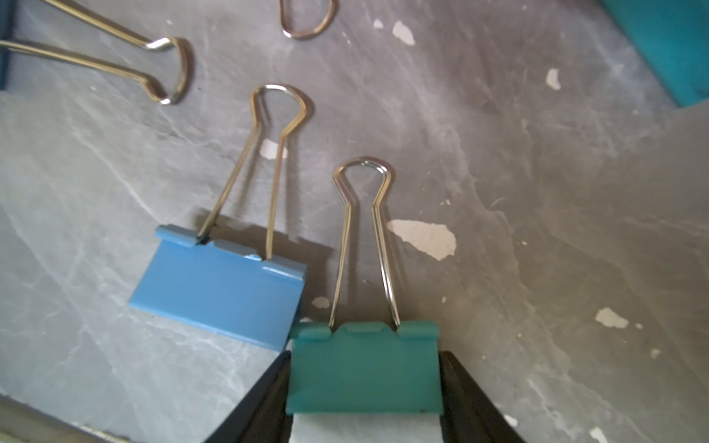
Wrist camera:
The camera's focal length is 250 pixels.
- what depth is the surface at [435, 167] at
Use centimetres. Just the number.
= 9.0
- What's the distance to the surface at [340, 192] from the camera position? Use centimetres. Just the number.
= 9.1
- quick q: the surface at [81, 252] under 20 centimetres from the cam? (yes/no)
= Yes.
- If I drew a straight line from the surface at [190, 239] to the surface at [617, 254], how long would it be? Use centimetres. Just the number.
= 15.1
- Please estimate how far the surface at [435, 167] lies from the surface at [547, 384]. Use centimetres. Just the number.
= 9.1
